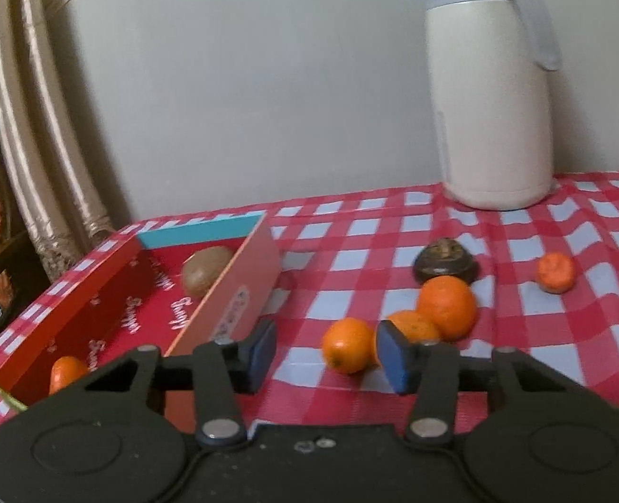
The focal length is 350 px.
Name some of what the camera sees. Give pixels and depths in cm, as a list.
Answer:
- small orange [347, 345]: 18.6 cm

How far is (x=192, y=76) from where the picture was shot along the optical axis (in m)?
0.48

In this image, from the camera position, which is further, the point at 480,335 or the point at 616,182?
the point at 616,182

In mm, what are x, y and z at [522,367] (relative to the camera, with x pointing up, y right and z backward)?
(-30, 54, -74)

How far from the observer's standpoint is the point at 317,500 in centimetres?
4.2

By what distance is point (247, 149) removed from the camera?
0.51m

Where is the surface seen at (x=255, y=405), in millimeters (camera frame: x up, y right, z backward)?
(-90, -32, -192)

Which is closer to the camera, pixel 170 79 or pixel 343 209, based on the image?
pixel 343 209

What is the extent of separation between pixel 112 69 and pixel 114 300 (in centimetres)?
46.9

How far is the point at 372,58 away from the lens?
38.9 cm

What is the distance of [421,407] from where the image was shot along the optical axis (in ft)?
0.21

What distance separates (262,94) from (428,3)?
26.8 centimetres

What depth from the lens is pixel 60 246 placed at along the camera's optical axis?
1.916ft

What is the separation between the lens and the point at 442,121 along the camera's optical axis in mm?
311

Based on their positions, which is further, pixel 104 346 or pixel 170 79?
pixel 170 79

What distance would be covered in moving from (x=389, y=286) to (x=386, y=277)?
1.2 centimetres

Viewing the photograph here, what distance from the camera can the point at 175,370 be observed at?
87 millimetres

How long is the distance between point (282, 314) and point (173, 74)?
1.457 feet
